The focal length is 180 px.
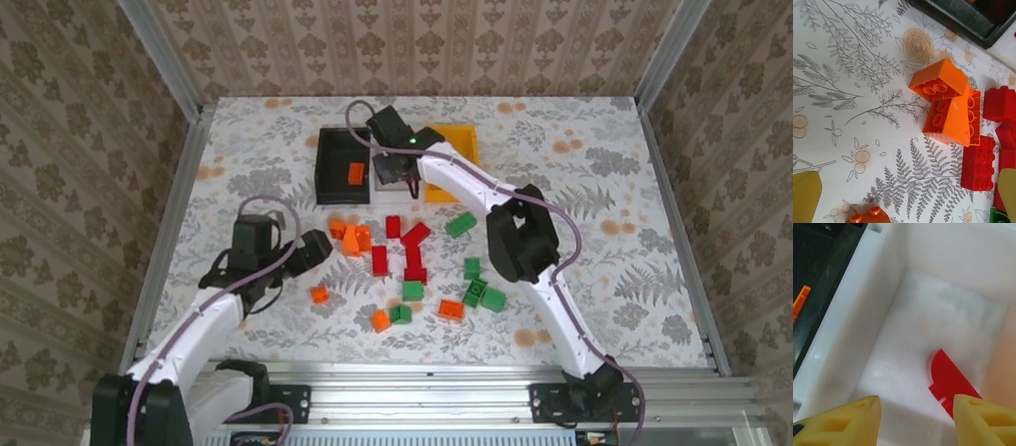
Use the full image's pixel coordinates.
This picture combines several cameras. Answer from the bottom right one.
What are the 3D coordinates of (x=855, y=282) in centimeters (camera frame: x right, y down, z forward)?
(-2.2, -2.3, 8.3)

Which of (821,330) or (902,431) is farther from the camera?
(902,431)

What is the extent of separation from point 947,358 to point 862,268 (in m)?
0.077

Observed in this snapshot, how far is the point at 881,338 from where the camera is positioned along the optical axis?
155mm

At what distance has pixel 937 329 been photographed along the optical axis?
156 millimetres

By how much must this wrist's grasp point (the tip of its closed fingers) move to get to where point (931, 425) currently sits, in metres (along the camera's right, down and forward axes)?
(0.015, 0.039, 0.054)

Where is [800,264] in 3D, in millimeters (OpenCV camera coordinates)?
(-92, -62, 165)

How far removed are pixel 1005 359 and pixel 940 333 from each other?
2.25 inches

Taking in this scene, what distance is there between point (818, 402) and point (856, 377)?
0.187 feet

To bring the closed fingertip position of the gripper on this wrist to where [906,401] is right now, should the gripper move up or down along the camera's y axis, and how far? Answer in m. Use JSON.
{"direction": "down", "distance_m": 0.020}

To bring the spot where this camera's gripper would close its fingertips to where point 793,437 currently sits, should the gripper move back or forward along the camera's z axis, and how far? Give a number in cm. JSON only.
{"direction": "back", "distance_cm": 3.4}

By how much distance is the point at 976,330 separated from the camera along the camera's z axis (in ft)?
0.512

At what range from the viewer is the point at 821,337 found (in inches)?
3.16

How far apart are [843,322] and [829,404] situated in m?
0.048

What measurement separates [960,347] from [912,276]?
0.076m

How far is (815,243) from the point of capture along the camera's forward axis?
0.547 ft

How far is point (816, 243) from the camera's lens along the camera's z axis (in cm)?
16.7

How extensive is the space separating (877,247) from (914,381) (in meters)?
0.105

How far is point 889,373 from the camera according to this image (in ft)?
0.498

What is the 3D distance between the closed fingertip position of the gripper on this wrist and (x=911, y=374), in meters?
0.059

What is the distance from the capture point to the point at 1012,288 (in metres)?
0.136

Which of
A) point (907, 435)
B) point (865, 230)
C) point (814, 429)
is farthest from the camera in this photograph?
point (907, 435)

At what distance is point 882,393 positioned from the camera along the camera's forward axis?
15.0 centimetres

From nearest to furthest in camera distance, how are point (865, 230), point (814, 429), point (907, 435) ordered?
point (814, 429) < point (865, 230) < point (907, 435)

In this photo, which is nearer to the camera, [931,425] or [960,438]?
[960,438]

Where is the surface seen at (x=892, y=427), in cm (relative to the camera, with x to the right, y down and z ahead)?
(-1.0, 7.6, 14.8)

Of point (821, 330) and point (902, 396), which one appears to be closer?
point (821, 330)
